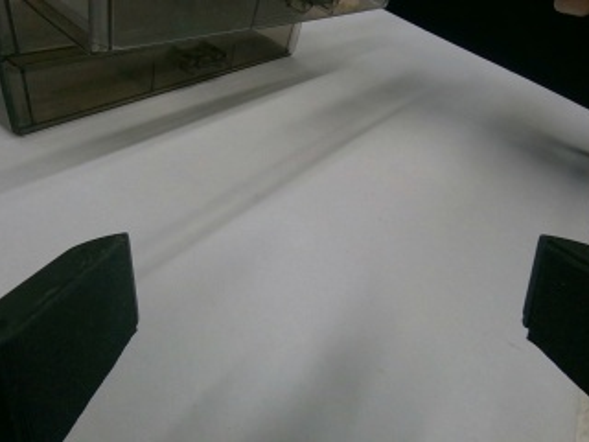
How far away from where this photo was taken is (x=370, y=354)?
0.535 feet

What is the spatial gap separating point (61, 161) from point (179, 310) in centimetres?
9.8

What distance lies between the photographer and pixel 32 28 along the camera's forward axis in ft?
0.55

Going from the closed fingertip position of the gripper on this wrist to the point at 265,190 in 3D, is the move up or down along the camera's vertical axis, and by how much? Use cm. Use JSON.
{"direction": "up", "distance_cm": 2.4}

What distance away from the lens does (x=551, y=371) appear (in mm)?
183

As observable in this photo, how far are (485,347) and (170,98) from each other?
224 millimetres

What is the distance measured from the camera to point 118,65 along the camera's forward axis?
0.703 feet

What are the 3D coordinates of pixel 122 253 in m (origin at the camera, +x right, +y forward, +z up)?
(-0.035, 0.082, -0.007)

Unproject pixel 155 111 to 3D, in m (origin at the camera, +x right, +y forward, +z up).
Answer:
(-0.082, 0.237, 0.065)

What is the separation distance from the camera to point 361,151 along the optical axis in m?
0.27

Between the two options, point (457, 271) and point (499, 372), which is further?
point (457, 271)

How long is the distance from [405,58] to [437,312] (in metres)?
0.33

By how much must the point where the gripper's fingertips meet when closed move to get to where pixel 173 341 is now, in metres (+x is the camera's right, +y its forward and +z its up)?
(-0.053, 0.030, -0.036)

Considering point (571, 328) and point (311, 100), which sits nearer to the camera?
point (571, 328)

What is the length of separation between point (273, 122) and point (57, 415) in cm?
22.3

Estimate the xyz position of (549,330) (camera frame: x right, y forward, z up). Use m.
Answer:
(0.047, 0.072, -0.020)

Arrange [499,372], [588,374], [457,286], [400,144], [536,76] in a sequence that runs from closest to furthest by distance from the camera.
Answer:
1. [588,374]
2. [499,372]
3. [457,286]
4. [400,144]
5. [536,76]

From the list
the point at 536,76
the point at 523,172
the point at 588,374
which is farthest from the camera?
the point at 536,76

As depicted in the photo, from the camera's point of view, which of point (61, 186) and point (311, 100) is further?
point (311, 100)

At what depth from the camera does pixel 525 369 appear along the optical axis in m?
0.18

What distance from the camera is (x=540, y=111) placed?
1.421 ft

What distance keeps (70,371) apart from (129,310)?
1.9 centimetres

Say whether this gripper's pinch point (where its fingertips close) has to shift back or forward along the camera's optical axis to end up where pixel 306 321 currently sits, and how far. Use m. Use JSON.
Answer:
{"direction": "forward", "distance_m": 0.052}

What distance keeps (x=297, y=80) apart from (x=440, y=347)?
228mm

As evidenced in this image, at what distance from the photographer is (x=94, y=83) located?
8.24 inches

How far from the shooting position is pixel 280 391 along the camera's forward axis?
0.14m

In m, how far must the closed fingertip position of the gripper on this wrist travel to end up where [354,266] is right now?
0.09
